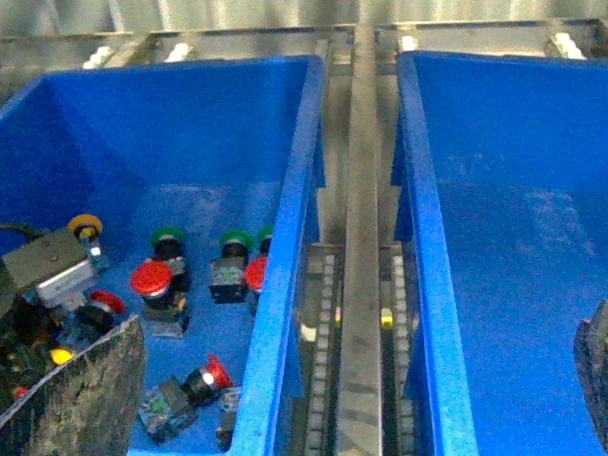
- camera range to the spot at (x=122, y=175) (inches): 29.0
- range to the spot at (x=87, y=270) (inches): 15.7
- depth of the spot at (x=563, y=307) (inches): 21.4
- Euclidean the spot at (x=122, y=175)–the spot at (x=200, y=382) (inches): 15.2
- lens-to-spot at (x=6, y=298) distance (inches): 13.8
